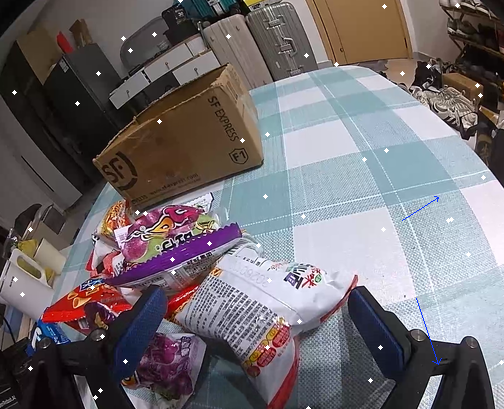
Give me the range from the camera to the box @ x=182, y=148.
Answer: Approximately 22.4 cm.
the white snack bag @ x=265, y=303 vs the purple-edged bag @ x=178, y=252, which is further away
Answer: The purple-edged bag.
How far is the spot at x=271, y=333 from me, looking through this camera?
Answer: Approximately 7.9 cm.
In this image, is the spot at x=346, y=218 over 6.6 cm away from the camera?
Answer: Yes.
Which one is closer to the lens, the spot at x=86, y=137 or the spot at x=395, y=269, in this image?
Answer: The spot at x=395, y=269.
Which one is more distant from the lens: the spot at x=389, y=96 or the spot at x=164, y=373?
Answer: The spot at x=389, y=96.
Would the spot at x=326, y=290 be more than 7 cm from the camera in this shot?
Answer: Yes.
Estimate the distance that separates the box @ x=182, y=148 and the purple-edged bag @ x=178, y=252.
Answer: Approximately 14.1 cm.
